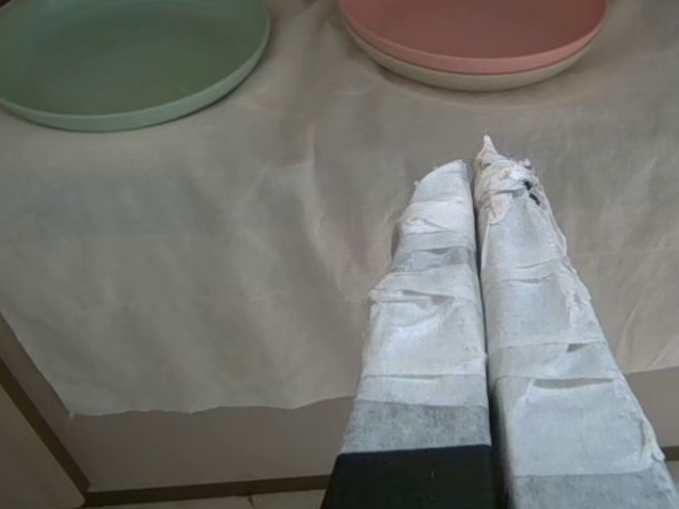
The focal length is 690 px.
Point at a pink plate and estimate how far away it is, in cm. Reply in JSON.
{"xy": [472, 5], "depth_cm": 51.9}
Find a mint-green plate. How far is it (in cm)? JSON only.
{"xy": [111, 53], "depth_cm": 48.0}
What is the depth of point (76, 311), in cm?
48.0
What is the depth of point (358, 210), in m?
0.440
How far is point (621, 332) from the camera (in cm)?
52.6
